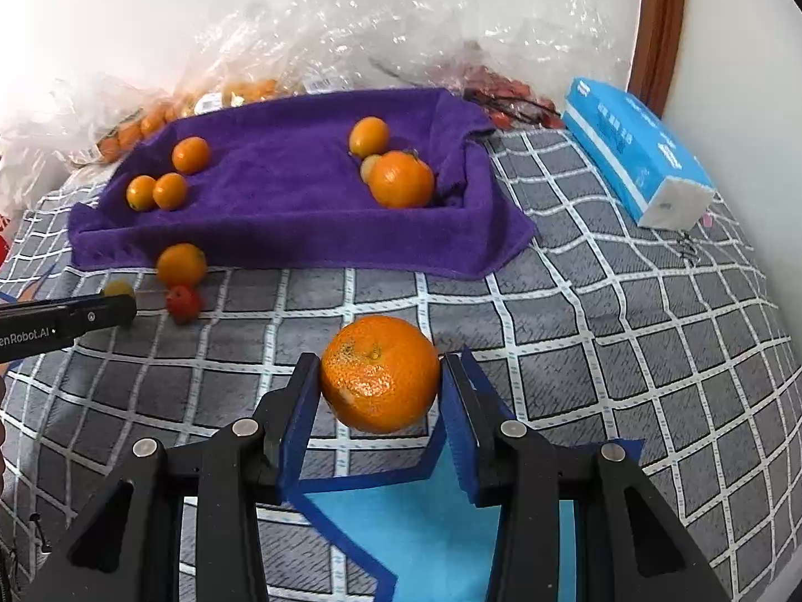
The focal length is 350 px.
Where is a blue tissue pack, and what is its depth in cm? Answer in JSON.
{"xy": [659, 182], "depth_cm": 17.9}
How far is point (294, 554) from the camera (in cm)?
10.6
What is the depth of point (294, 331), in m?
0.185
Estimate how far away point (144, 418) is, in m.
0.149
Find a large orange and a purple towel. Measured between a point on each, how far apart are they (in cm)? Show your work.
Large orange: pixel (380, 373), depth ≈ 10.2 cm
Purple towel: pixel (281, 194), depth ≈ 26.3 cm
Difference across the image ≈ 12.3 cm
Depth difference = 26.3 - 10.2 = 16.1 cm
Distance = √(difference across the image² + depth difference²) = √(12.3² + 16.1²) = 20.3 cm
